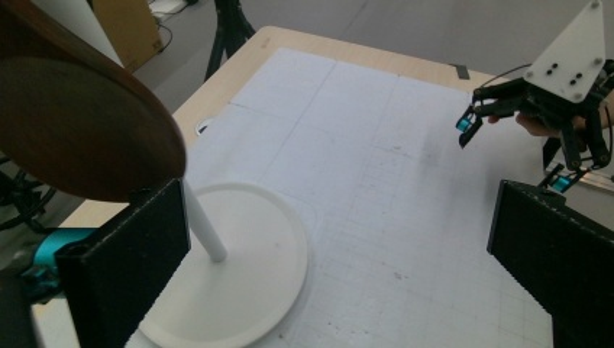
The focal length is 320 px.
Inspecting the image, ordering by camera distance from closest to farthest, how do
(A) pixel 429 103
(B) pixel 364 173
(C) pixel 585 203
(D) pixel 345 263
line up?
(D) pixel 345 263 → (B) pixel 364 173 → (A) pixel 429 103 → (C) pixel 585 203

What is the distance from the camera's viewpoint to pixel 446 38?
1.874m

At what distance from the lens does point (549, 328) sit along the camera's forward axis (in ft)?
1.077

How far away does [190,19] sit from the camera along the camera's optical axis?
2.033 meters

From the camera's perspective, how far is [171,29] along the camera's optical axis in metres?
1.944

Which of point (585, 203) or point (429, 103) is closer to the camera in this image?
point (429, 103)

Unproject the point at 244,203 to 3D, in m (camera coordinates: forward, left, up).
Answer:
(0.407, 0.082, -0.038)

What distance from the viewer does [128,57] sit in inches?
63.04

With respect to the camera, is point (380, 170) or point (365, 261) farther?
point (380, 170)

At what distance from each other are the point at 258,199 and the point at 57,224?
3.596 feet

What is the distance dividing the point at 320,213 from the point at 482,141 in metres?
0.292

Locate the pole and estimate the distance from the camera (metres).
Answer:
(203, 228), 0.302 metres

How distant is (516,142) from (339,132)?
0.279m

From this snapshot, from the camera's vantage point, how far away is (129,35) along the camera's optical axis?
1.567 meters

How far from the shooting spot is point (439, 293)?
350 millimetres

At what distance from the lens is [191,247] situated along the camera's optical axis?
370mm

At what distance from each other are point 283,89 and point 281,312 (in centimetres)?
38.4

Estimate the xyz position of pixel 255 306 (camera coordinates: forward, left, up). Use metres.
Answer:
(0.329, 0.054, -0.139)
